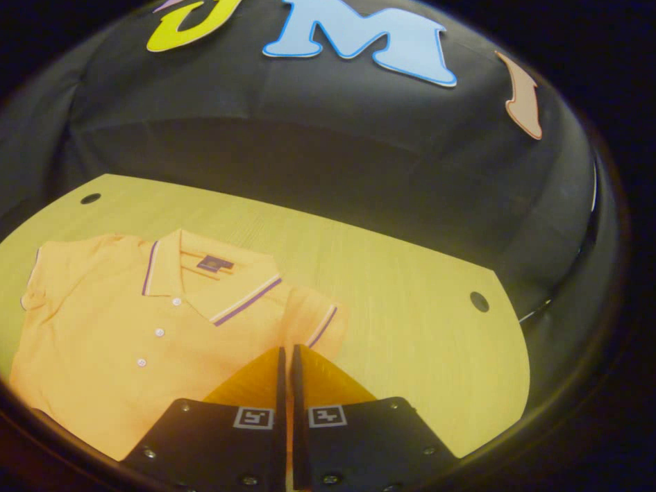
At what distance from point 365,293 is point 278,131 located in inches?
13.38

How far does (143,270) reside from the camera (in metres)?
0.19

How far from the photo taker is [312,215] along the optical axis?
0.40m

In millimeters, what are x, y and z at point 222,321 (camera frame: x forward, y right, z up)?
(183, -98, -83)

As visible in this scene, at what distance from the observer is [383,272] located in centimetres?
31.8

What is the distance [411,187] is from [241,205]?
320 mm

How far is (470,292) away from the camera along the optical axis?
1.097 ft

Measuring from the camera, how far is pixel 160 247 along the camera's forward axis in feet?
0.71

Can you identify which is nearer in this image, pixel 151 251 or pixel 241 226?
pixel 151 251

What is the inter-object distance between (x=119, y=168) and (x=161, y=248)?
48.9cm

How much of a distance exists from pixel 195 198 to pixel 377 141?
35.3cm

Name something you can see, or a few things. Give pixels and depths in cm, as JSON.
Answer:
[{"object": "orange short-sleeved polo shirt", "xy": [141, 343], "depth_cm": 12.6}, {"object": "pale wooden table", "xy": [411, 329], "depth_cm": 23.8}]

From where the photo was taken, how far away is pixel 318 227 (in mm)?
374

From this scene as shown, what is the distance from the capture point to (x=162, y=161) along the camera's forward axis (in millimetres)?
378

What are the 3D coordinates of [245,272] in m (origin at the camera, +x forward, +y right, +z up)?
(0.243, -0.095, -0.035)

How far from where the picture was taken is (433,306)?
0.28 meters

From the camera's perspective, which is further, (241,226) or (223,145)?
(223,145)
